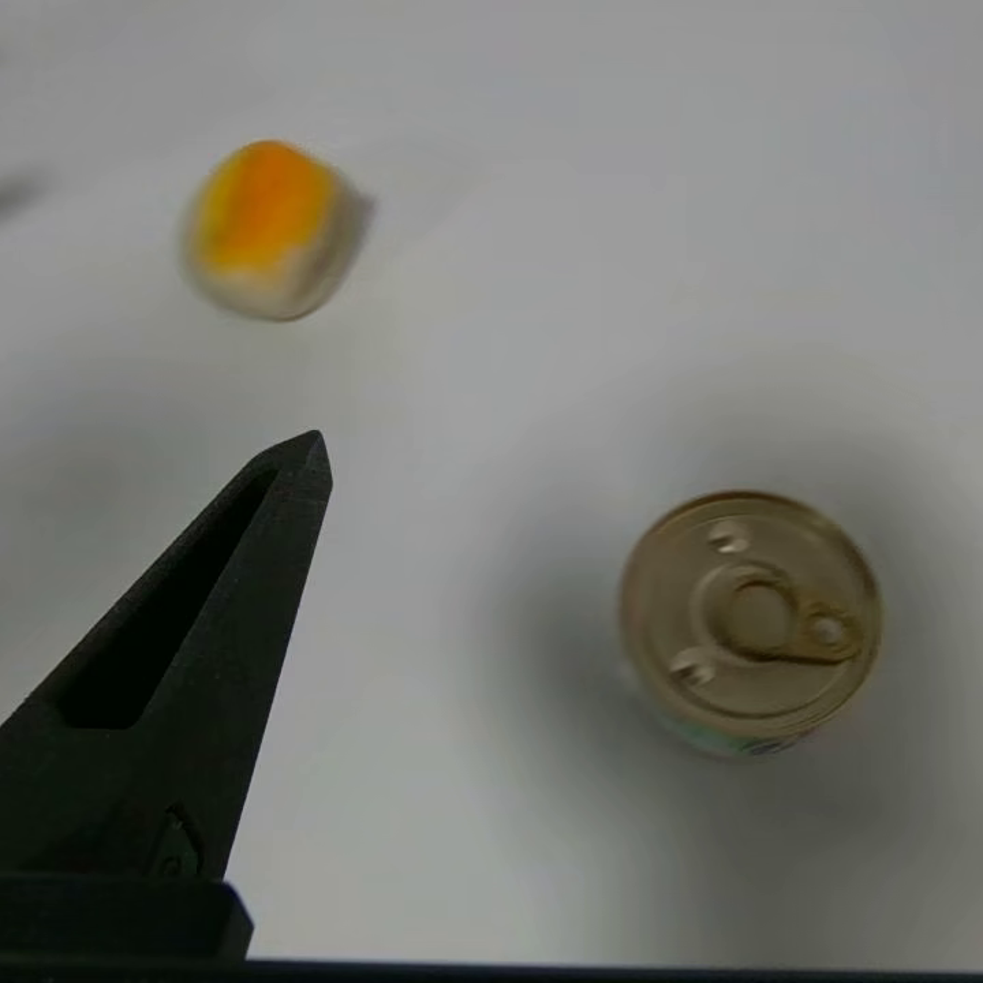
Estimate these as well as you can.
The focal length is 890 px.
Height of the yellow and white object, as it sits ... 37 mm
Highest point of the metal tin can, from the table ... 36 mm
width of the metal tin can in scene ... 66 mm
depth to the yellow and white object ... 294 mm
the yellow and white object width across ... 59 mm
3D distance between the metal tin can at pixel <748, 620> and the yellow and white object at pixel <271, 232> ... 202 mm
